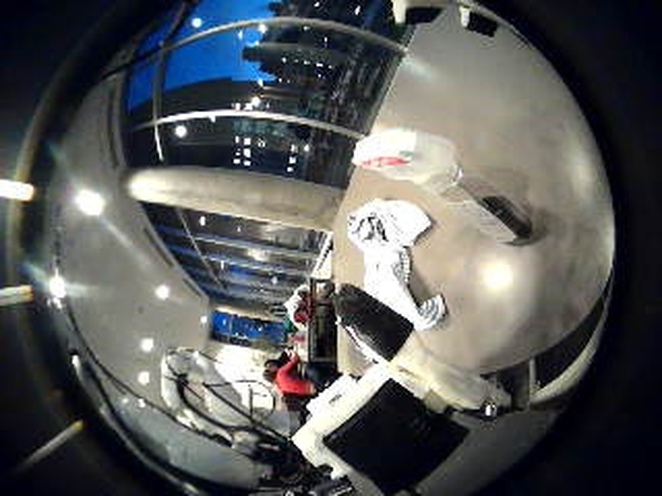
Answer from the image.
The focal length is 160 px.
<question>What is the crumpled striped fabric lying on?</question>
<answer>the smooth grey floor</answer>
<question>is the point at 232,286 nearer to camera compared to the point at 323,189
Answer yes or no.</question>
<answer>No.</answer>
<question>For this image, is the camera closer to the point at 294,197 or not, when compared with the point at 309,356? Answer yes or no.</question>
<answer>No.</answer>
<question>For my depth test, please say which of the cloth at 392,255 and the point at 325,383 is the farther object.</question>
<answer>The point at 325,383.</answer>
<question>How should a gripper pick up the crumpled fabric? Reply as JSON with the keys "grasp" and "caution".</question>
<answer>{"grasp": "pinch a raised fold from above and lift slowly", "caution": "avoid scraping the fingers on the floor"}</answer>
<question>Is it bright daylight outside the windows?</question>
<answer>No, it looks dark outside.</answer>
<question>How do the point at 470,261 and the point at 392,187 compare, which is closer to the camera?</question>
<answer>The point at 470,261.</answer>
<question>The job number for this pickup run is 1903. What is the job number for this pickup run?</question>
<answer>1903</answer>
